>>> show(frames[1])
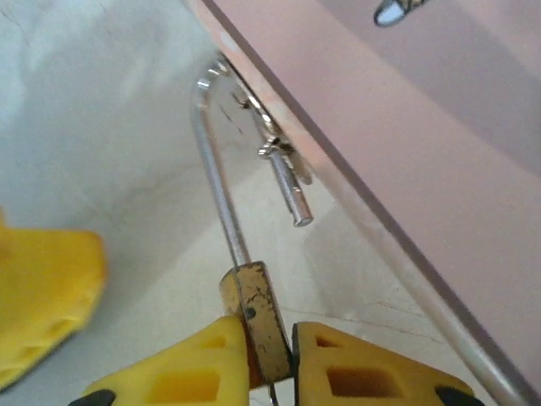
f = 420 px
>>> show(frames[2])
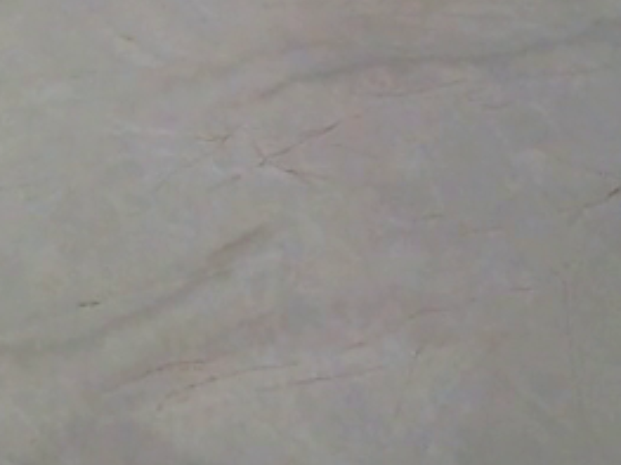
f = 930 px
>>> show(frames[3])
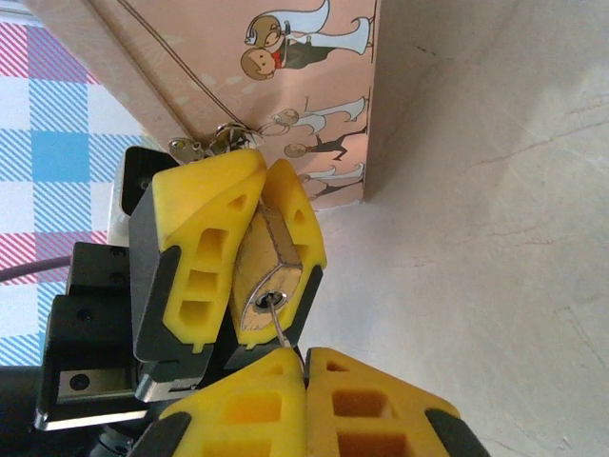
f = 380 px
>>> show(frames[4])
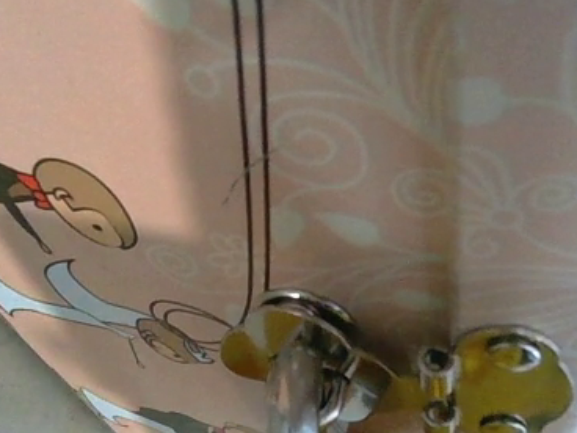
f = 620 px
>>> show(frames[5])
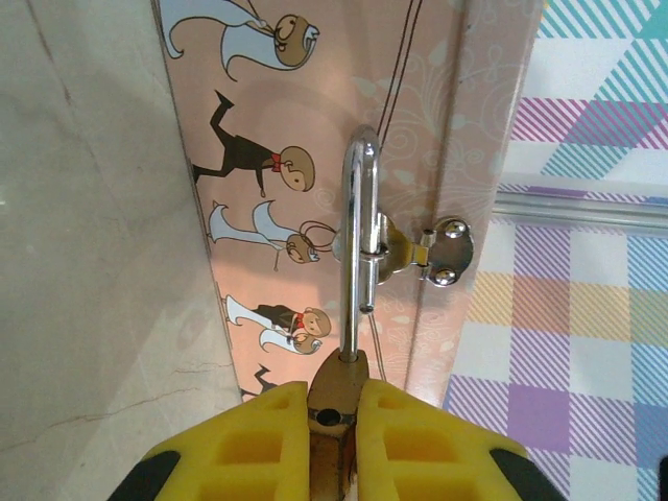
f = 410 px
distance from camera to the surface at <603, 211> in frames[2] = 227 mm
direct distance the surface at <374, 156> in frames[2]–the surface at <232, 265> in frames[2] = 49 mm
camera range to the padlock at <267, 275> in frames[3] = 102 mm
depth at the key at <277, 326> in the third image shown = 114 mm
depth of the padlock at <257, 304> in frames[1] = 92 mm
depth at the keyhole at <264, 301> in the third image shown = 111 mm
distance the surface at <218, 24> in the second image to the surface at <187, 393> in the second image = 126 mm
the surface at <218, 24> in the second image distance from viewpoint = 275 mm
